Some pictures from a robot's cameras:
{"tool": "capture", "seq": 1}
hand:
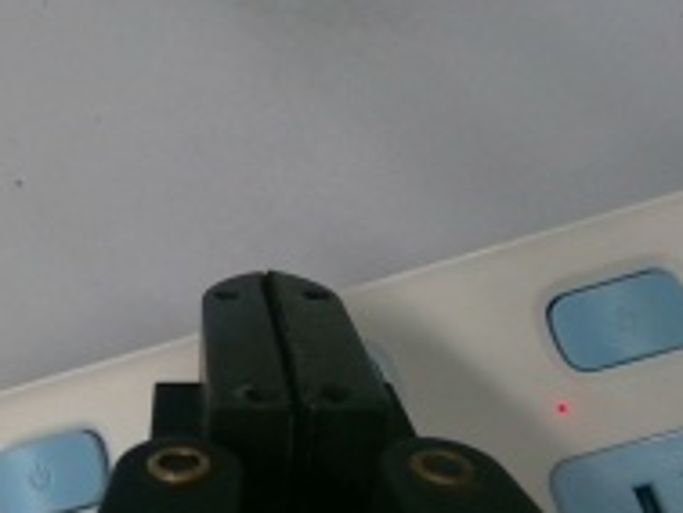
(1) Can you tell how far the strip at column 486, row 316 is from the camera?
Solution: 117 millimeters
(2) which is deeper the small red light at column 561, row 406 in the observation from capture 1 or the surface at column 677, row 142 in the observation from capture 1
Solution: the surface at column 677, row 142 in the observation from capture 1
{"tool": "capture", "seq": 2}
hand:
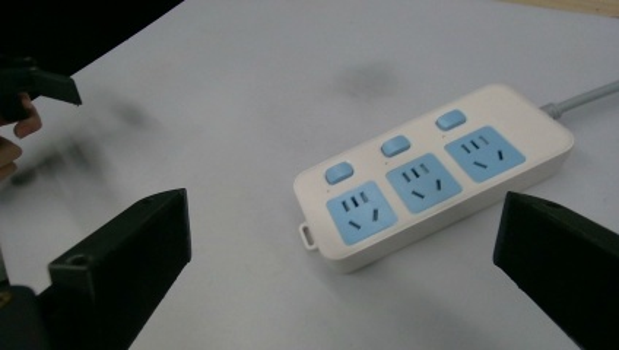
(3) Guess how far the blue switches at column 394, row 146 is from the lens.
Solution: 212 millimeters
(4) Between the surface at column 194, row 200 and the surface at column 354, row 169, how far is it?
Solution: 144 millimeters
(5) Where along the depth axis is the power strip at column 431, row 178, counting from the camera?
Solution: 193 millimeters
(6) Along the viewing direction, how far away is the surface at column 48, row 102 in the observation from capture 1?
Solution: 165 millimeters
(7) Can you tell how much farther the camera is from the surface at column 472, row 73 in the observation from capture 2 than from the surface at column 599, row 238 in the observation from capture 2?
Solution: 201 millimeters
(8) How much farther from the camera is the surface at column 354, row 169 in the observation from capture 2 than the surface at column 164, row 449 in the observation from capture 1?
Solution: 142 millimeters
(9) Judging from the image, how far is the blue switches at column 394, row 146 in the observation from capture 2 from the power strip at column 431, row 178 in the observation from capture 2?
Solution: 33 millimeters
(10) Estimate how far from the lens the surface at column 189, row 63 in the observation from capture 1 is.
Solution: 166 millimeters
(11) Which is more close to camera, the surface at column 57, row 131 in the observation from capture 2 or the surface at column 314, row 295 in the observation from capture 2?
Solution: the surface at column 314, row 295 in the observation from capture 2
